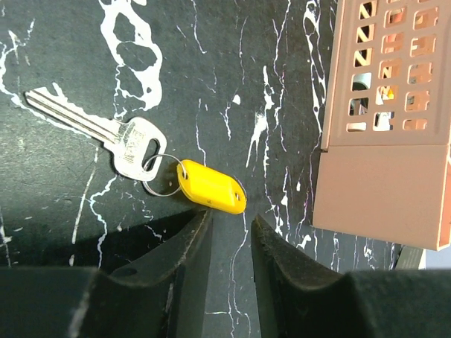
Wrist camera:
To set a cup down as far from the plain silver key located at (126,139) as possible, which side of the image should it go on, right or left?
right
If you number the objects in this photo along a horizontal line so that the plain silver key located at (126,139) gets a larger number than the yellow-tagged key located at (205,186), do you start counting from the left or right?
right
